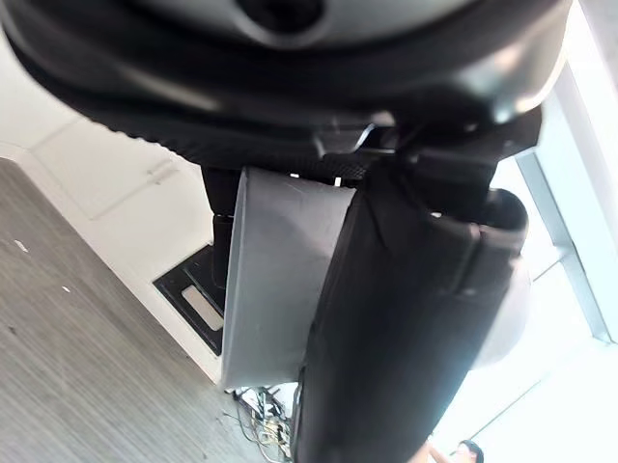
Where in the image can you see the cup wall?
(275, 271)

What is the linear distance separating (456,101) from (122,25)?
49mm

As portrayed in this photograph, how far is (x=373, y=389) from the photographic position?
63mm

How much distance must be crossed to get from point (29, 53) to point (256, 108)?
35 mm

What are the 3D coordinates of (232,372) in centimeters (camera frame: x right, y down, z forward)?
(-2.8, 4.0, 9.1)

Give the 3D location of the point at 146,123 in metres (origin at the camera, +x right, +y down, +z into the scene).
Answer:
(-0.031, -0.021, 0.052)

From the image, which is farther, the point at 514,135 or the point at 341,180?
the point at 341,180

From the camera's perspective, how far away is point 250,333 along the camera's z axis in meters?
0.088

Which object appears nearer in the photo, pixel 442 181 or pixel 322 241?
pixel 442 181

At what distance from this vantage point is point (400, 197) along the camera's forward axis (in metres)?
0.053

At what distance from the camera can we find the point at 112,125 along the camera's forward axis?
0.053 meters

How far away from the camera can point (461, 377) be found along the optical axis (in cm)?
6.0

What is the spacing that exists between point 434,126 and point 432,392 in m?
0.052

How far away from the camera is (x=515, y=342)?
108 millimetres

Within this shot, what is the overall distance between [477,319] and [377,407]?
0.029m

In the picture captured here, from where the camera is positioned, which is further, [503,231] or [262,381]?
[262,381]

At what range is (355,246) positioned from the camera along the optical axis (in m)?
0.061

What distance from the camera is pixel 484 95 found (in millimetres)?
46
